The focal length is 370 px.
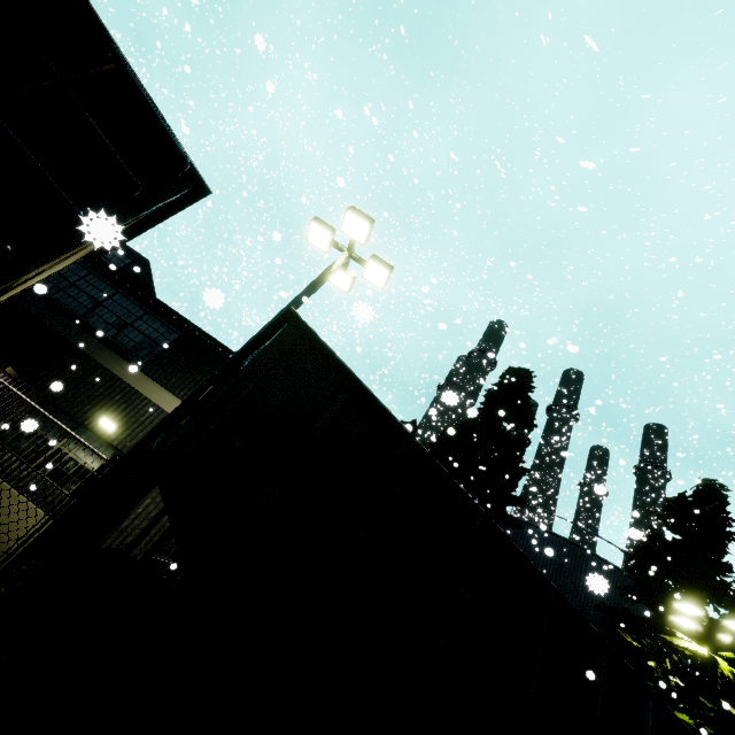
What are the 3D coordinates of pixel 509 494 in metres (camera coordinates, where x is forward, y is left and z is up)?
(19.00, -7.33, -6.56)

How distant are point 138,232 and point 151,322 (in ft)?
34.2

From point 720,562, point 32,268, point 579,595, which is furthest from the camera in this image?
point 579,595

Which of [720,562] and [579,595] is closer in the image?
[720,562]

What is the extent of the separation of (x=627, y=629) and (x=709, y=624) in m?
2.59

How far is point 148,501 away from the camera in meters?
9.59

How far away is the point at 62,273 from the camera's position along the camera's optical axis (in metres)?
12.2

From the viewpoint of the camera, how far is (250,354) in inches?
146

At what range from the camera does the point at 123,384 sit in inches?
428

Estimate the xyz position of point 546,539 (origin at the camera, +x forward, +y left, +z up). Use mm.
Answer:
(20734, -10076, -9687)

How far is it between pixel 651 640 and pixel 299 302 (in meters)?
17.6

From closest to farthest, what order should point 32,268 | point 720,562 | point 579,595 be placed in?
point 32,268
point 720,562
point 579,595

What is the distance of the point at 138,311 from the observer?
12289 millimetres

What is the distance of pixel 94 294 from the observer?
40.0ft

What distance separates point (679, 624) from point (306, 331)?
62.9ft

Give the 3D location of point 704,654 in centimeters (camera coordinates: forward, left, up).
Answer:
(1258, -1154, -981)

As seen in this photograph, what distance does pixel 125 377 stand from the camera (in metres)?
11.0

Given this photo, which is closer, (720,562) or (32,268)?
(32,268)

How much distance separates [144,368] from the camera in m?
11.3

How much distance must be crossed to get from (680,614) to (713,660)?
4.93ft

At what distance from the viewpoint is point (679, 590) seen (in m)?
15.2

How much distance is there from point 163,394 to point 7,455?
12.2ft
